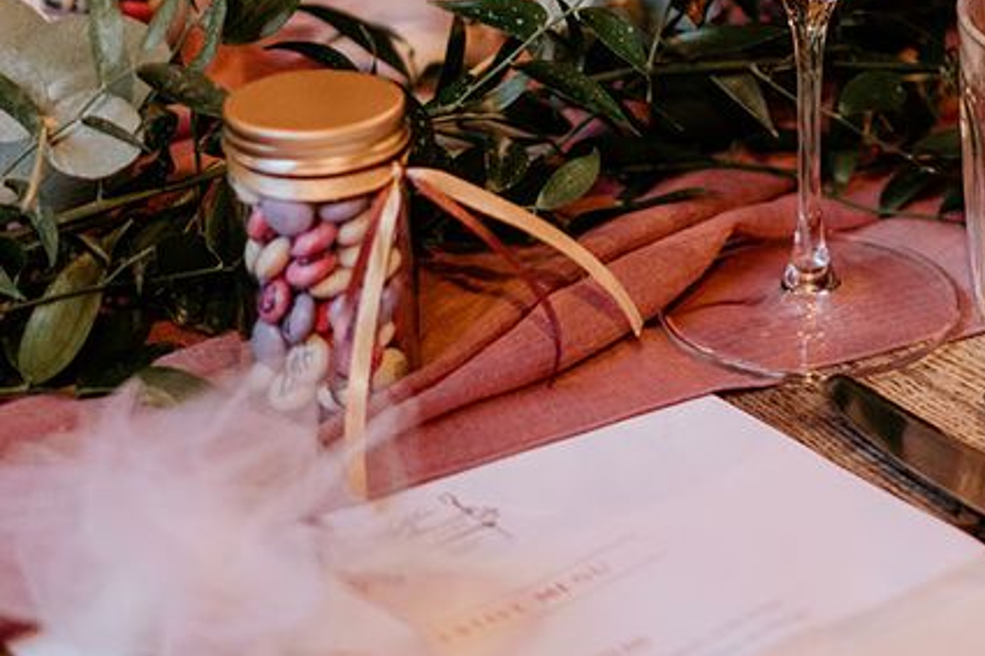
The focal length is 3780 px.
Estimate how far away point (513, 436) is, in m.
0.886
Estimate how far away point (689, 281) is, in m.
0.950
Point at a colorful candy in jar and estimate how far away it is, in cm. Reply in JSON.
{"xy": [323, 230], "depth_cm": 85.9}
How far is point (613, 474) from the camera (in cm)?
86.7
